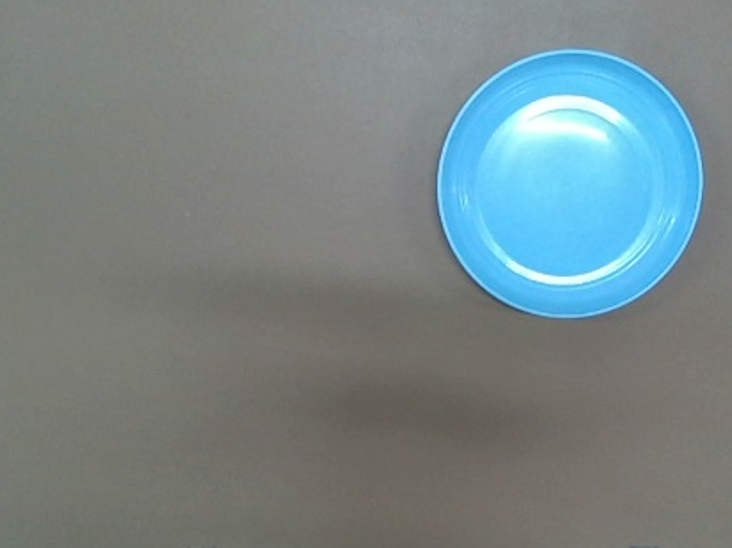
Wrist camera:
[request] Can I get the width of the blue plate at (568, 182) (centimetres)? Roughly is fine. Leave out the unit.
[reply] 20
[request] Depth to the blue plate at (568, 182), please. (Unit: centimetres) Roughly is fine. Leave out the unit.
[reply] 53
